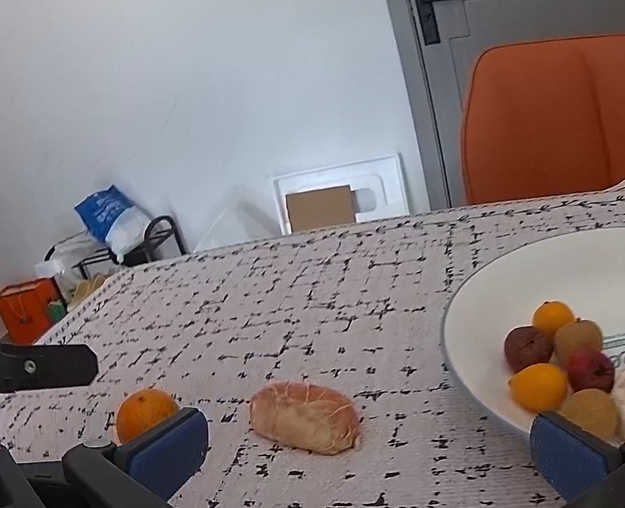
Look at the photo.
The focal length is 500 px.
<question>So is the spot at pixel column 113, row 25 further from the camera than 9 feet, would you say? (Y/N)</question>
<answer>N</answer>
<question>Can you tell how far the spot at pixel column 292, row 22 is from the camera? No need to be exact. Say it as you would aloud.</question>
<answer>five feet</answer>
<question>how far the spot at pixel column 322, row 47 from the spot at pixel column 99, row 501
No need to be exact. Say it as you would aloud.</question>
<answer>six feet</answer>
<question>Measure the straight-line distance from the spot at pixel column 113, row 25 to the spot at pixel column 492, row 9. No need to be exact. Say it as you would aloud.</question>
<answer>five feet</answer>
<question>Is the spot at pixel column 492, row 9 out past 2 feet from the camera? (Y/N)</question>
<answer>Y</answer>
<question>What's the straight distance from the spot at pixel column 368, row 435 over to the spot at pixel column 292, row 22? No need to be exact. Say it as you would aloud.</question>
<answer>five feet</answer>
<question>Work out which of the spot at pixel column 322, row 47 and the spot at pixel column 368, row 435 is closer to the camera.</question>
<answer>the spot at pixel column 368, row 435</answer>
